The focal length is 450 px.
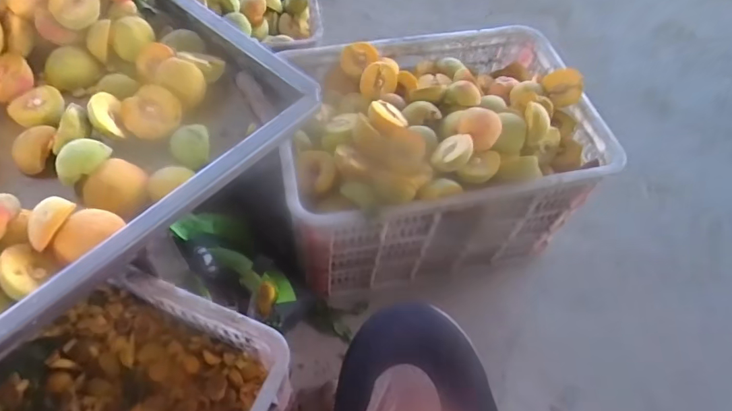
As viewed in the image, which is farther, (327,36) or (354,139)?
(327,36)

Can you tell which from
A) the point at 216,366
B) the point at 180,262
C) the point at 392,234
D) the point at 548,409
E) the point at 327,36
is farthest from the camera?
the point at 327,36

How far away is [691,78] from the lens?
1359 mm

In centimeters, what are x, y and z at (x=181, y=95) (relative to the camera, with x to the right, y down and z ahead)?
(-22.3, -13.2, 53.2)

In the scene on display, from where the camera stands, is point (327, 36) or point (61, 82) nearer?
point (61, 82)

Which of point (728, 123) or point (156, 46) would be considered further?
point (728, 123)

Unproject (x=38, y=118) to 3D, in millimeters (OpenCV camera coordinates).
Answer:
(-391, -103, 515)

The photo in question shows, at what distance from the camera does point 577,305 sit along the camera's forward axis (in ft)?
3.15

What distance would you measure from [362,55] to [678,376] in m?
0.79

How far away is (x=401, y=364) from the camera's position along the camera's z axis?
1.219 ft

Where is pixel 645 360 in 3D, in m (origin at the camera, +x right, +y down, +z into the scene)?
(0.519, 0.291, 0.865)

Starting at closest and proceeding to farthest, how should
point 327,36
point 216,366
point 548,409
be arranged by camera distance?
1. point 216,366
2. point 548,409
3. point 327,36

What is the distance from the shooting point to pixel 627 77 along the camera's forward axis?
1.34 metres

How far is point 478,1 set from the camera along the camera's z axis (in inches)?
59.59

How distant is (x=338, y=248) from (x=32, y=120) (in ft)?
1.43

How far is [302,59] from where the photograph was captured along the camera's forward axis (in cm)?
78.4

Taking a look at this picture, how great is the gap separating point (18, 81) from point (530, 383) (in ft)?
3.00

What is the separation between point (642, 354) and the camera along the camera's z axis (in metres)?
0.88

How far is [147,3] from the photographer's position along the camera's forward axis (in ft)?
2.00

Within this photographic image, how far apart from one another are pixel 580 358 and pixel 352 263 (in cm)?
50.3

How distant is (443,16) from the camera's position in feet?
4.58

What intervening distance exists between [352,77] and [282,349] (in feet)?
1.58

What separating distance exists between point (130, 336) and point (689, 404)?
899 mm
